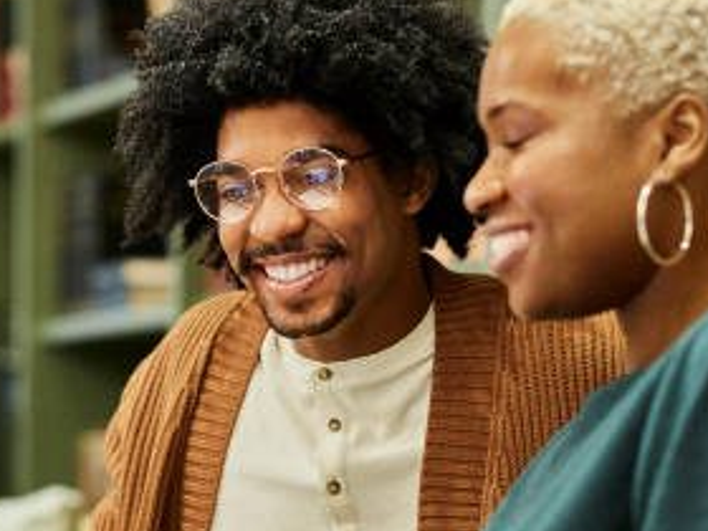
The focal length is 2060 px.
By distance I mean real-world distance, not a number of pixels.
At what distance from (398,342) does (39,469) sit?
2.49 m

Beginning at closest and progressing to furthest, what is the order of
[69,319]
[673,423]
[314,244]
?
1. [673,423]
2. [314,244]
3. [69,319]

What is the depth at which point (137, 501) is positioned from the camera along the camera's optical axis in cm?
201

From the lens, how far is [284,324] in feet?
6.39

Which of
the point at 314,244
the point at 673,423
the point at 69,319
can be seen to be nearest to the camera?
the point at 673,423

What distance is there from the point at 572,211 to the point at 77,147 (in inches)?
126

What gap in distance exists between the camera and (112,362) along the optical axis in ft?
14.6

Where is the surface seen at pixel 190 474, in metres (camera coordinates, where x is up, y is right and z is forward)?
(-0.21, -0.16, 2.02)

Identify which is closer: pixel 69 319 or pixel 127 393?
pixel 127 393

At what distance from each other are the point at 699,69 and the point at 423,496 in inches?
27.6

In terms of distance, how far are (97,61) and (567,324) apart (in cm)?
242

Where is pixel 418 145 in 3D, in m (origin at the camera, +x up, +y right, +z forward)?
(0.12, 0.06, 1.98)

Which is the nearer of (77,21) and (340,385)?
(340,385)

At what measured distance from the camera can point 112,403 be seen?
4396 mm

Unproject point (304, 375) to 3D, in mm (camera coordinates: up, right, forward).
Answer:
(-108, -48, 2021)

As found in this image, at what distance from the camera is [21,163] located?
4.45m

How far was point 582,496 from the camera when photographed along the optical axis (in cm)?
121

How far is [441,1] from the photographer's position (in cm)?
210

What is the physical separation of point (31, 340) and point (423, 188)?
2426 millimetres

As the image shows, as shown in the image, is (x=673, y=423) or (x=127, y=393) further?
(x=127, y=393)

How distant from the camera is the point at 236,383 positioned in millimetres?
2050

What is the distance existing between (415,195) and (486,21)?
2.20 ft

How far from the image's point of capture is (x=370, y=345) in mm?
2012
